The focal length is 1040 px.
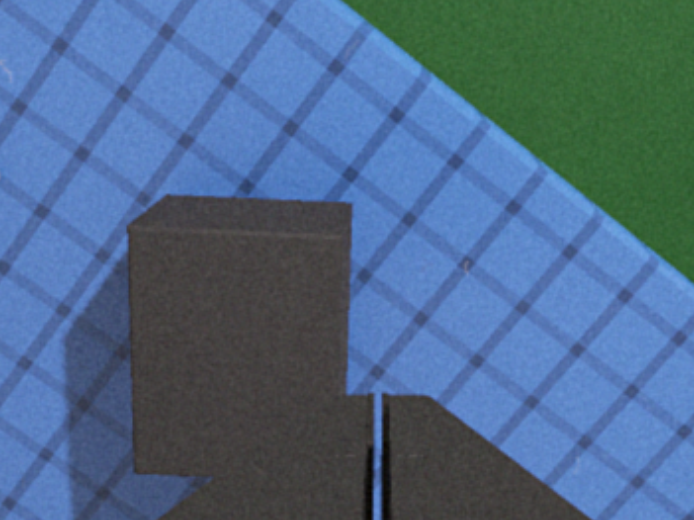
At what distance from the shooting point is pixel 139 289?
0.791 feet

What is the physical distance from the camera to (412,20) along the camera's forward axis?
992mm

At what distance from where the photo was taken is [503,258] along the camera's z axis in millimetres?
277

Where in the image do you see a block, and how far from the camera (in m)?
[232,323], 0.242 m

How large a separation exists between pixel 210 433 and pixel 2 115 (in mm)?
101

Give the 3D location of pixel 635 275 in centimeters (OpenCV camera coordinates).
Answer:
(7.8, 0.4, 27.5)

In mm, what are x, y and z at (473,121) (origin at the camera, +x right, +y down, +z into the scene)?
(33, -36, 269)

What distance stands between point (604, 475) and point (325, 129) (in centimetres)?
12.5

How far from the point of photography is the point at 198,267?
9.41 inches

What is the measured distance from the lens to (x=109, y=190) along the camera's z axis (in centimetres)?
27.9

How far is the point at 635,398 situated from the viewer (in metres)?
0.284

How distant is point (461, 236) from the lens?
0.276 metres

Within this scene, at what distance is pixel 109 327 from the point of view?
0.288 meters

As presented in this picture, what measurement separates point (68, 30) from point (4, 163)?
39mm

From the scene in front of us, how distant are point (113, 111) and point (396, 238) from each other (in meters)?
0.081
